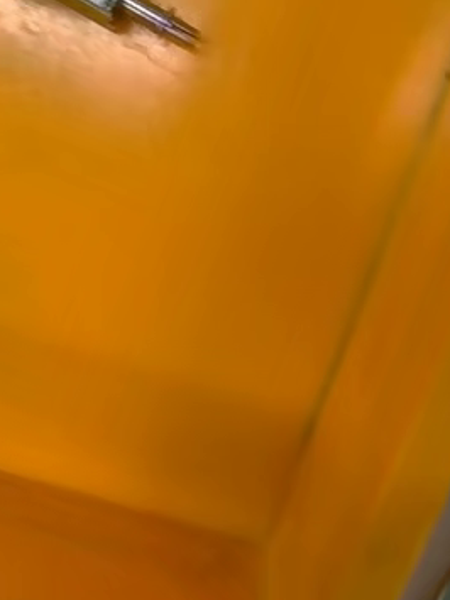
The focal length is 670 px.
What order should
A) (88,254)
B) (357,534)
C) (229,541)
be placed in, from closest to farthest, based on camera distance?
(357,534) < (88,254) < (229,541)

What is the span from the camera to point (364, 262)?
0.21 metres

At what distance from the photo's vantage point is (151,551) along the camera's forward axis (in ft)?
0.74

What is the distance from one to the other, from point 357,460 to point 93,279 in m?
0.10

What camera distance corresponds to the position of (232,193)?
209 millimetres

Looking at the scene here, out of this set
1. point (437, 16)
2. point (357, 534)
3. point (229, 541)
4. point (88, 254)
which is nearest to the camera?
point (357, 534)

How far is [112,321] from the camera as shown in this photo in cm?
22.1

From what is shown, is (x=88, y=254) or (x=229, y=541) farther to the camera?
(x=229, y=541)

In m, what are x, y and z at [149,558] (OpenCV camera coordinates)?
(-0.025, 0.088, 0.222)

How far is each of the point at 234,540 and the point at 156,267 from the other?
4.12 inches

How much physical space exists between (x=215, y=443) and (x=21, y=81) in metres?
0.13

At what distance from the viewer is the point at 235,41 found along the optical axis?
19.7 centimetres

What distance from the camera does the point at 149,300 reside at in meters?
0.22

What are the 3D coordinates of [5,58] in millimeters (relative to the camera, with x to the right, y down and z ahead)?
(-66, -73, 199)

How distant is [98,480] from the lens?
0.24m

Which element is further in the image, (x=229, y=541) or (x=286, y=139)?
(x=229, y=541)

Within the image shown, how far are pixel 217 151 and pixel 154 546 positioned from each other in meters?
0.14

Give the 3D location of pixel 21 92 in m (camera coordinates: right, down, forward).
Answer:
(-0.062, -0.063, 0.202)

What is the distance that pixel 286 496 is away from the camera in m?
0.24

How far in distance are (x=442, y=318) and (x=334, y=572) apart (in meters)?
0.07

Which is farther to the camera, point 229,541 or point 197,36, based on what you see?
point 229,541

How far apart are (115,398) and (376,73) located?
0.13m

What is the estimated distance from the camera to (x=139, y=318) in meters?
0.22
